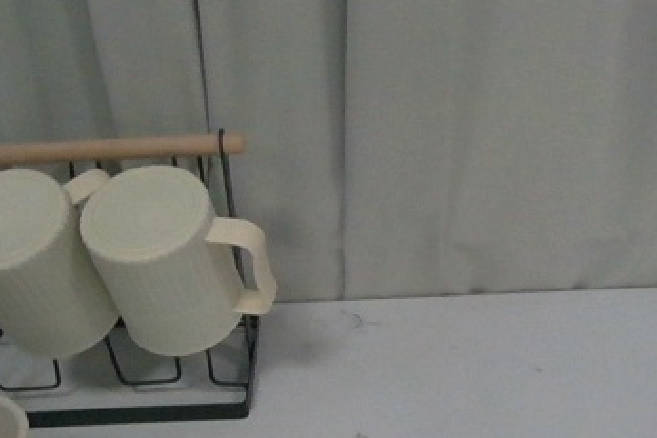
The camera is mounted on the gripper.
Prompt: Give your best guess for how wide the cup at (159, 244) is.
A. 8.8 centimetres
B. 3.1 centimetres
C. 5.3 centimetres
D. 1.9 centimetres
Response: A

